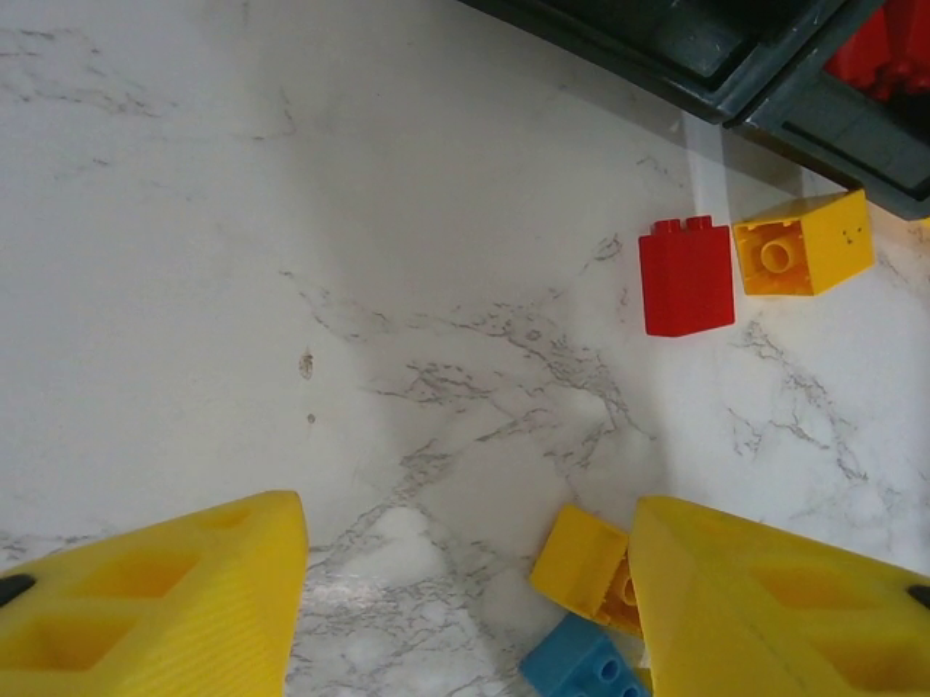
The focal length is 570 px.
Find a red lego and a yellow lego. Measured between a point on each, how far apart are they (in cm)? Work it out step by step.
Red lego: at (686, 265), depth ≈ 20.7 cm
Yellow lego: at (805, 246), depth ≈ 21.0 cm
Gap across the image ≈ 4.7 cm
Depth gap = 21.0 - 20.7 = 0.3 cm
Distance = √(gap across the image² + depth gap²) = √(4.7² + 0.3²) = 4.7 cm
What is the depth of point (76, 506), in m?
0.15
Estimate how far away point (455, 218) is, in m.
0.18
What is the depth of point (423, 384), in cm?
18.5
